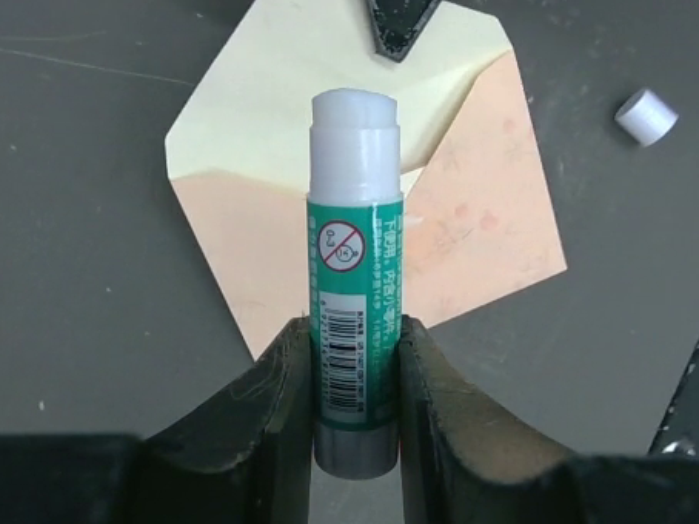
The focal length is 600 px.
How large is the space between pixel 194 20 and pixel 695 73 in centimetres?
25.5

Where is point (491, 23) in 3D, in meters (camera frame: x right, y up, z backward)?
(0.059, 0.099, -0.248)

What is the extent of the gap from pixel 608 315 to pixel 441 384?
0.23 meters

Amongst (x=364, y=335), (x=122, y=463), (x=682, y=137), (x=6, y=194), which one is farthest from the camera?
(x=682, y=137)

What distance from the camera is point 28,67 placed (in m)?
0.28

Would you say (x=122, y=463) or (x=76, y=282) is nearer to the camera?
(x=122, y=463)

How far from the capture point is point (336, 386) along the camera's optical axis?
4.85 inches

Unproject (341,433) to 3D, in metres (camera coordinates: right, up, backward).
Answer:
(-0.002, -0.035, -0.125)

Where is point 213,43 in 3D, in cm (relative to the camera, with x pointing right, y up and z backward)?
(-6.6, 10.5, -29.0)

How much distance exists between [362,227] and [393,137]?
1.9 centimetres

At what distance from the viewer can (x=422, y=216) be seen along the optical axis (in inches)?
10.46

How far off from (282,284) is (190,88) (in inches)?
4.14

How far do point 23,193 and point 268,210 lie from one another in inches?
4.80

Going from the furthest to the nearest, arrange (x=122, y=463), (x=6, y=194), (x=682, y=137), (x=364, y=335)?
(x=682, y=137), (x=6, y=194), (x=364, y=335), (x=122, y=463)

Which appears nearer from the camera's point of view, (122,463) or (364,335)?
(122,463)

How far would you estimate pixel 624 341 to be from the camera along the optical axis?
0.30 metres

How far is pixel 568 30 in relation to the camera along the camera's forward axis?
0.30 m

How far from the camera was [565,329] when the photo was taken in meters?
0.30

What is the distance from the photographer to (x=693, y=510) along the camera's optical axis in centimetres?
3.1

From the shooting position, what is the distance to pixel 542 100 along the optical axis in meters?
0.30

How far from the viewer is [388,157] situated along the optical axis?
0.380ft

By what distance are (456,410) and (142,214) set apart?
236mm

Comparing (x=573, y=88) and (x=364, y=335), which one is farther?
(x=573, y=88)
